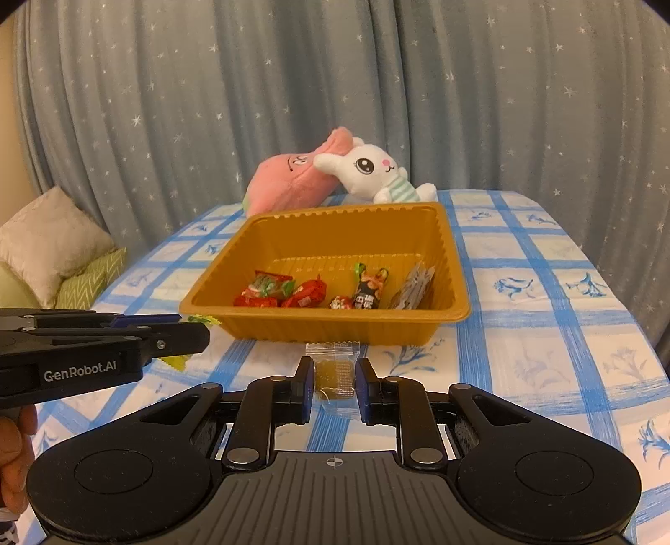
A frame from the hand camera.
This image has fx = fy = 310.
Query: How much more depth does the surface at (215, 128) have than the surface at (389, 236) (millimetres)? A rough figure will do. Use a full sentence.
Result: From the viewpoint, the surface at (215, 128) is farther than the surface at (389, 236) by approximately 299 millimeters.
Query: How far does the camera sit from the surface at (215, 191) (millimetres)? A rough figure will do. Use a full sentence.
Result: Measured from the camera, the surface at (215, 191) is 819 millimeters away.
Query: Which of the surface at (519, 212) and the surface at (200, 105) is at the greater distance from the camera? Use a full sentence.
Result: Between the surface at (519, 212) and the surface at (200, 105), the one lying at greater depth is the surface at (200, 105).
Query: Distance of the surface at (104, 109) from the lens (millimetres)? A rough figure will do. Use a full sentence.
Result: From the lens, the surface at (104, 109) is about 726 millimeters away.
Query: how far away is the surface at (213, 221) from the camera in this shot
[millimetres] A rough figure will do. Use a full sentence.
Result: The z-distance from the camera to the surface at (213, 221) is 681 millimeters.
